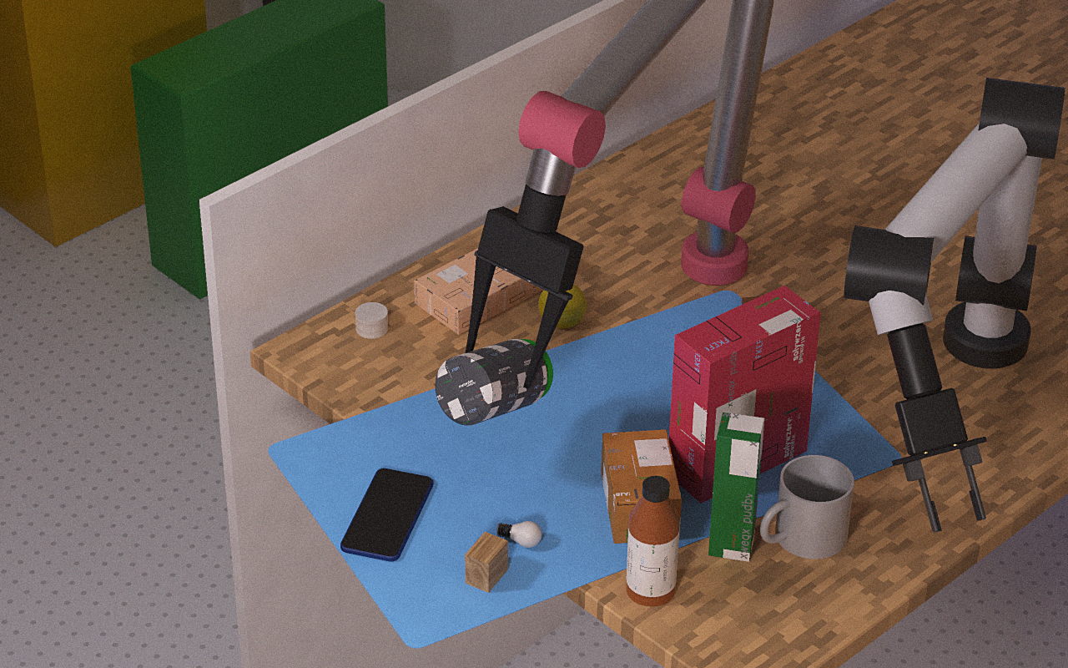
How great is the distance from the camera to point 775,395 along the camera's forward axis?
9.545ft

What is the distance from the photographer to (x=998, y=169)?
2.795 metres

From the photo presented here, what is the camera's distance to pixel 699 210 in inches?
126.76

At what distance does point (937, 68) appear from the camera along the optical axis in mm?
3702

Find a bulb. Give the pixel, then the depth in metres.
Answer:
(521,533), 2.854 metres

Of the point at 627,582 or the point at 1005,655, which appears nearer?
the point at 627,582

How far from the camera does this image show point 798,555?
2864mm

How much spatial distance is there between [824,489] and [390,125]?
0.767m

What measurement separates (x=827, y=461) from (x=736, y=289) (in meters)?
0.451

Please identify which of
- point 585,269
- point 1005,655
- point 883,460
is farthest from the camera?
point 1005,655

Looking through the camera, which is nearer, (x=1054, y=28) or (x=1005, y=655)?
(x=1054, y=28)

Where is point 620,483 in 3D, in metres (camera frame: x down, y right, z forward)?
(0.172, 0.100, 2.863)

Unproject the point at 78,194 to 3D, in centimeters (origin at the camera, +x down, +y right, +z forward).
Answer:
(-27.6, -90.0, 490.3)

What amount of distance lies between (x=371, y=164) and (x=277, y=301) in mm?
217

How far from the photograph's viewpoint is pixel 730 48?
3120mm

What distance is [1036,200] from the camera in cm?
343.4

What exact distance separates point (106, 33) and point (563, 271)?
220.5 centimetres

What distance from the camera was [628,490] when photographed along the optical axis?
2853mm

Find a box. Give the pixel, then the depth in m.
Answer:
(745, 380), 2.858 m
